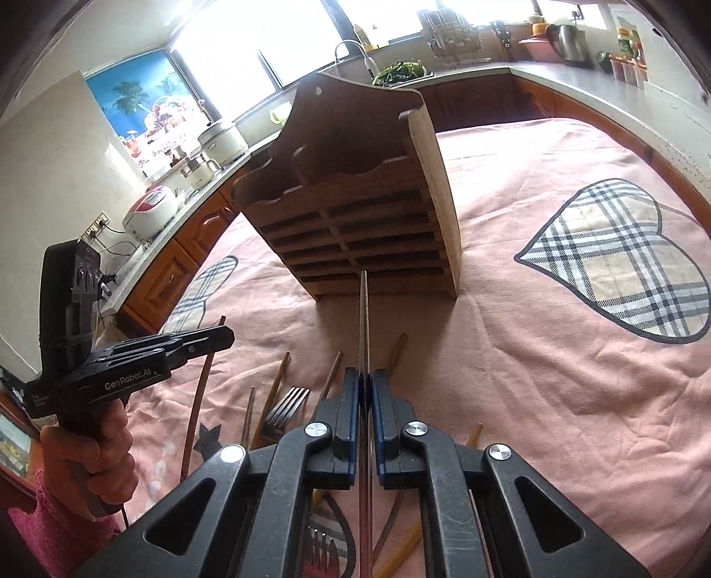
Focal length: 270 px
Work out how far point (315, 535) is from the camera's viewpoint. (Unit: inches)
5 in
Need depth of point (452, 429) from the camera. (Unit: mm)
143 mm
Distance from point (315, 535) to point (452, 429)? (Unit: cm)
11 cm
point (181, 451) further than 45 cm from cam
no
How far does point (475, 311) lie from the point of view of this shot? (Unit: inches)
7 in
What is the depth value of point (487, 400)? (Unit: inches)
6 in
